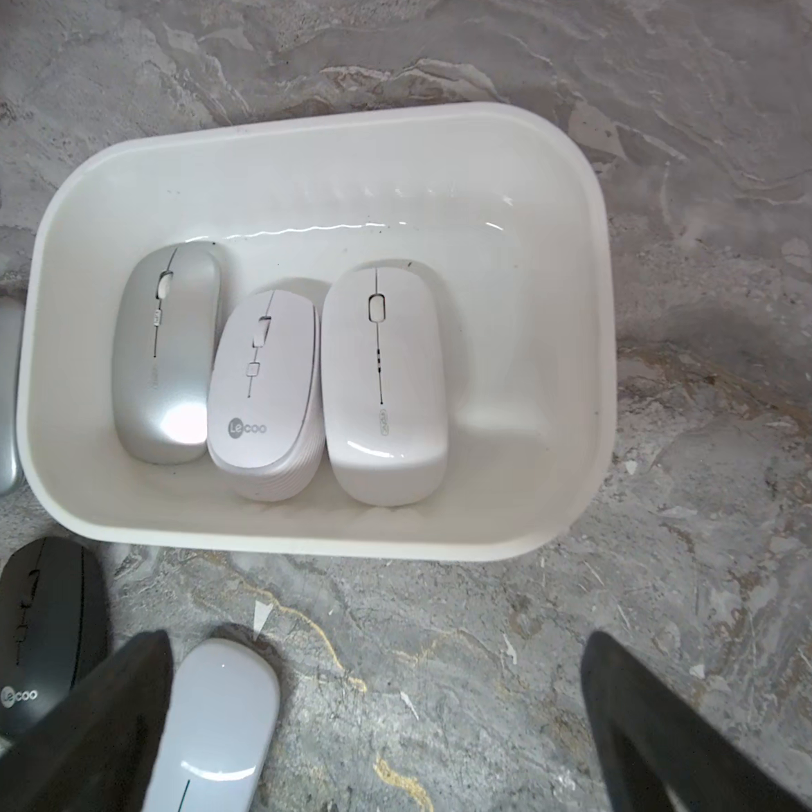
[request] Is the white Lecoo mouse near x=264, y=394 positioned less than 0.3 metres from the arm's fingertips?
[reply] yes
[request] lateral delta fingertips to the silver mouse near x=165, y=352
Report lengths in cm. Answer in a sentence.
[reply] Measured sideways from the fingers, the position of the silver mouse near x=165, y=352 is 11.2 centimetres left.
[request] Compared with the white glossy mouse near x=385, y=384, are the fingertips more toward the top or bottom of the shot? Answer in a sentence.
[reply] The fingertips are closer to the bottom edge than the white glossy mouse near x=385, y=384.
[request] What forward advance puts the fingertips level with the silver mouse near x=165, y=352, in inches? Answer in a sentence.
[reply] The approach-axis offset between the TCP and the silver mouse near x=165, y=352 is 6.4 inches.
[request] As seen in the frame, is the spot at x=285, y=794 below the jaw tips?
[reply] Yes.
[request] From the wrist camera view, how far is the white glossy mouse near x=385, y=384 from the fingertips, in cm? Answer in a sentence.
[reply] Right now, the white glossy mouse near x=385, y=384 is 13.1 centimetres from the gripper tips.
